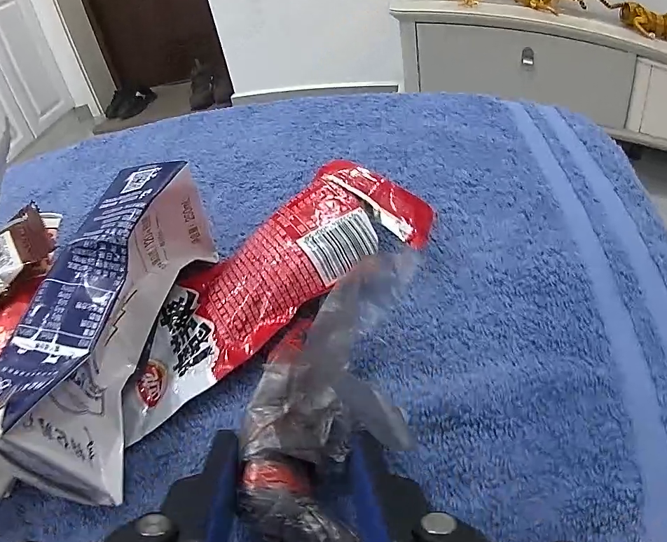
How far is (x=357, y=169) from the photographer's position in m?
0.183

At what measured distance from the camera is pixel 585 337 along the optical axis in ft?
0.439

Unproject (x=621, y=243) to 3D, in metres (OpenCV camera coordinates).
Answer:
(0.131, -0.017, 0.165)

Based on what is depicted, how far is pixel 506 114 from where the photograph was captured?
0.256m

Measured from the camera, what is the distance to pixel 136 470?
11.8cm

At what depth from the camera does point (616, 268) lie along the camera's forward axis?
0.155m

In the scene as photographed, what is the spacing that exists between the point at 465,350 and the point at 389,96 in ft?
0.694

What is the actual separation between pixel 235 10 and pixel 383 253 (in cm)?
141.2

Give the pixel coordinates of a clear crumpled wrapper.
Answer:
[301,440]

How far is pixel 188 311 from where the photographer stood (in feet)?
0.492

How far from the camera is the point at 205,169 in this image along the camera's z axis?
251 mm

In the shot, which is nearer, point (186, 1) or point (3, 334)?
point (3, 334)

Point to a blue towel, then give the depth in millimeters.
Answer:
(546, 337), 136 millimeters

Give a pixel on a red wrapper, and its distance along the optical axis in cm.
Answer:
(301, 265), 15.4 cm

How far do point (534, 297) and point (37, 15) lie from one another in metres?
2.545

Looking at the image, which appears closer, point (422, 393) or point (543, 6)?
point (422, 393)

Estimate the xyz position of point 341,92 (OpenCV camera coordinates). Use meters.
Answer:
(0.037, -0.609, 1.383)

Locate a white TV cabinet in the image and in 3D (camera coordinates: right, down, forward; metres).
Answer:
[617,77], at (0.734, -0.526, 0.855)

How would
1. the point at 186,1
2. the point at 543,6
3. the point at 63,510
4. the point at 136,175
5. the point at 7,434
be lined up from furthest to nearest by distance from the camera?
the point at 186,1 → the point at 543,6 → the point at 136,175 → the point at 63,510 → the point at 7,434

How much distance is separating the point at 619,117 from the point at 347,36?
83.5 cm

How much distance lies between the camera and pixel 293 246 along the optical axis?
6.25 inches
